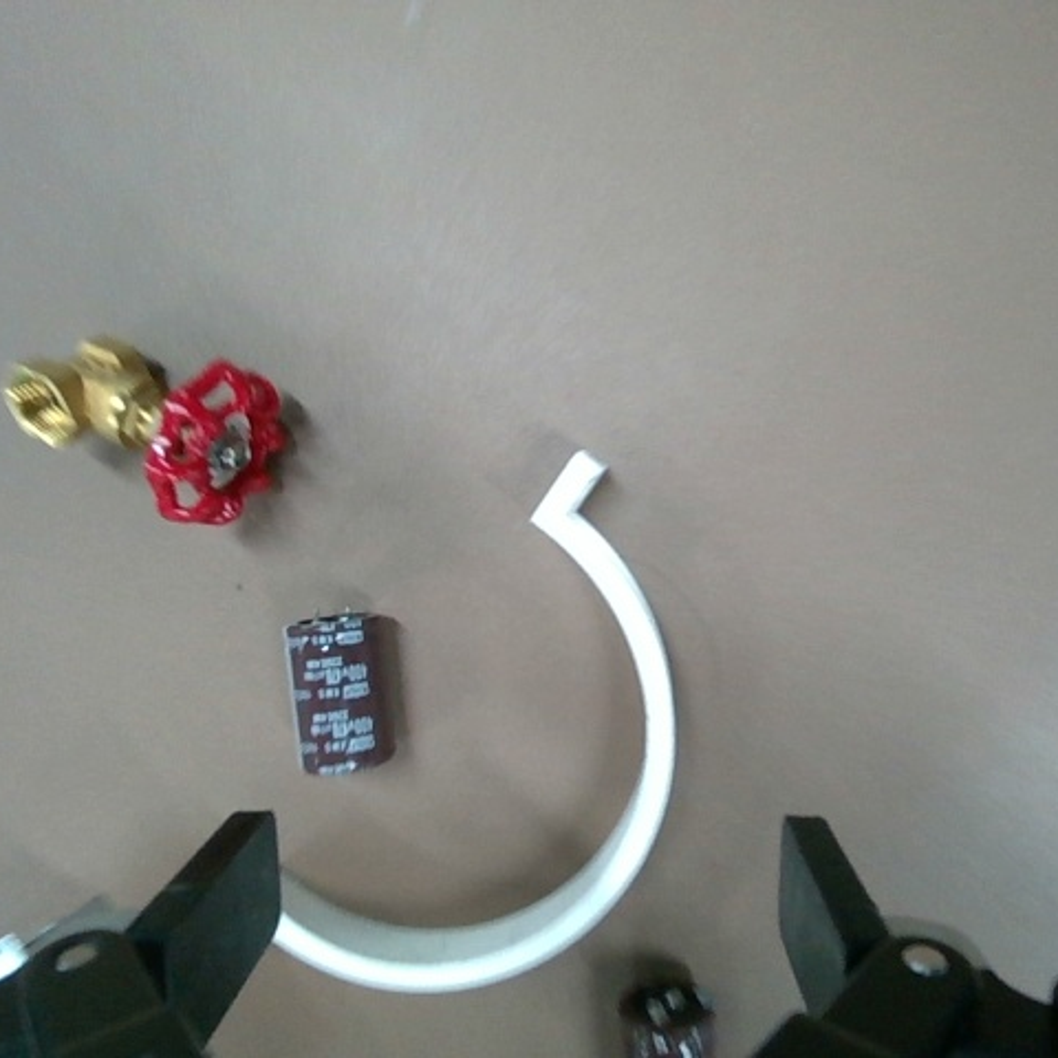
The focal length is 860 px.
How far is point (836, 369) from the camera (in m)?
0.269
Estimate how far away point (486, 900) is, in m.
0.285
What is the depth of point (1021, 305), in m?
0.264
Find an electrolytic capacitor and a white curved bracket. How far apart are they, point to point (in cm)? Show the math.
Electrolytic capacitor: pixel (338, 655), depth ≈ 26.1 cm
White curved bracket: pixel (358, 948), depth ≈ 26.8 cm
Offset in the image plane ≈ 9.4 cm
Depth offset = 26.8 - 26.1 = 0.7 cm
Distance = sqrt(offset in the image plane^2 + depth offset^2) = sqrt(9.4^2 + 0.7^2) = 9.4 cm
